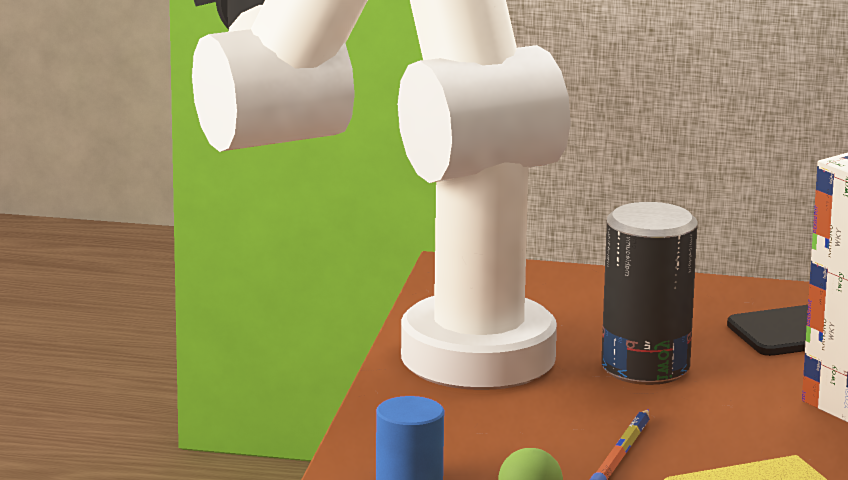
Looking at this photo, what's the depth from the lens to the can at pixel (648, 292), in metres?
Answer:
About 2.03 m
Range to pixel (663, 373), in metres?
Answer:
About 2.05 m
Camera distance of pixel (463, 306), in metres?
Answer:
About 2.05 m
